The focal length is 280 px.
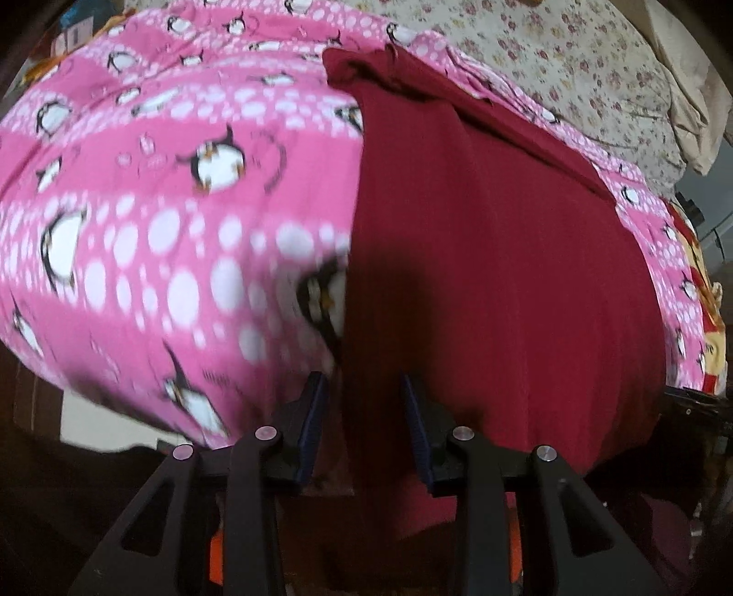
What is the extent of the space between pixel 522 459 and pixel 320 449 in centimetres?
7.7

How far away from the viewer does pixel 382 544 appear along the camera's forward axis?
0.317ft

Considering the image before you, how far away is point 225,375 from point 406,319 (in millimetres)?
83

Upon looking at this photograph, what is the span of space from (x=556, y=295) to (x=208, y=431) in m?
0.214

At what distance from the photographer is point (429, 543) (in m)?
0.097

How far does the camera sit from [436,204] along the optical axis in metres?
0.149

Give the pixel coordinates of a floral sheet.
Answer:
[573,69]

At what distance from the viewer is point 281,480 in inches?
2.51

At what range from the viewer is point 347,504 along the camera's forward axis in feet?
0.336

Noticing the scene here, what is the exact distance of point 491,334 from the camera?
13.1cm

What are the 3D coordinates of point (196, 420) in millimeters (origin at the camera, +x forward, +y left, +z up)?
(100, 74, -49)

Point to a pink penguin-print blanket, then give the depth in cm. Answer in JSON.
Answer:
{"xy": [161, 193], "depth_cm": 11.4}

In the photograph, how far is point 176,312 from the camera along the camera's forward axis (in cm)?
10.3

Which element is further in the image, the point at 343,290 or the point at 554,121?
the point at 554,121

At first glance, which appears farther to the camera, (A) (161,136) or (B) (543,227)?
(B) (543,227)

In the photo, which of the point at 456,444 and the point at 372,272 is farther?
the point at 372,272

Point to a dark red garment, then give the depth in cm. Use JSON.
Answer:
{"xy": [495, 257], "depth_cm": 14.4}

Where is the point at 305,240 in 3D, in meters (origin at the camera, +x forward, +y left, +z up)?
(0.127, 0.028, 0.031)

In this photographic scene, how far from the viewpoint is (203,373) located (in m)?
0.103

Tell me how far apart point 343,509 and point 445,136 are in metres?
0.235
